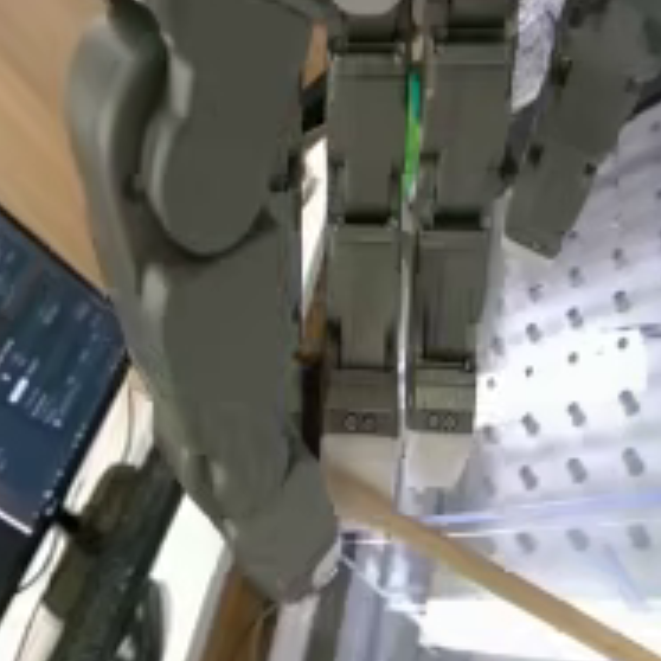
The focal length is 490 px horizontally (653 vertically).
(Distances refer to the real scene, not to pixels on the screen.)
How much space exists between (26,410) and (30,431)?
27mm

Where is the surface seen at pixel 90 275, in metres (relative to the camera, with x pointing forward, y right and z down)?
(2.496, -1.222, -0.211)

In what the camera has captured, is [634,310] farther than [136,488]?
No

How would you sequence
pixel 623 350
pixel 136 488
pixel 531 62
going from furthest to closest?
pixel 136 488 → pixel 531 62 → pixel 623 350

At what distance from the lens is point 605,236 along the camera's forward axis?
0.938 feet

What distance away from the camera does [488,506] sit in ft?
0.851

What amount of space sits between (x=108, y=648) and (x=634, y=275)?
0.642 meters

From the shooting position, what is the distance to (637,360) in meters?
0.235

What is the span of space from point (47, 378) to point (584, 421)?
832mm

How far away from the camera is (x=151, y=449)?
0.808 metres

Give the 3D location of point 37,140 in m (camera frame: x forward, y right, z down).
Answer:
(2.425, -1.448, -0.708)

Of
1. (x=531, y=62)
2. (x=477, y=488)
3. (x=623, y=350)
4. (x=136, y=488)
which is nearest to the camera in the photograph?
(x=623, y=350)

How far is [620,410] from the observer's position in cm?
23.0

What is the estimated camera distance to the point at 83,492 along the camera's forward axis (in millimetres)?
1010

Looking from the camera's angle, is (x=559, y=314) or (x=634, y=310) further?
(x=559, y=314)

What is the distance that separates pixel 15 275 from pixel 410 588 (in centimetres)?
82.3

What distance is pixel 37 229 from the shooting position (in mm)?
2374

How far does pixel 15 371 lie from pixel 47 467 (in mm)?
129

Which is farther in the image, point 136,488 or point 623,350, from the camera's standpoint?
point 136,488

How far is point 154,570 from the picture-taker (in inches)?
24.90

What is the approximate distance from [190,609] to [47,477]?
1.293 feet

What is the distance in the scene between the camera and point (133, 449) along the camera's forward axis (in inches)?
36.07

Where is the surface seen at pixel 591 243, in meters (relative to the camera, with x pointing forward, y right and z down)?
(0.292, 0.158, -0.040)
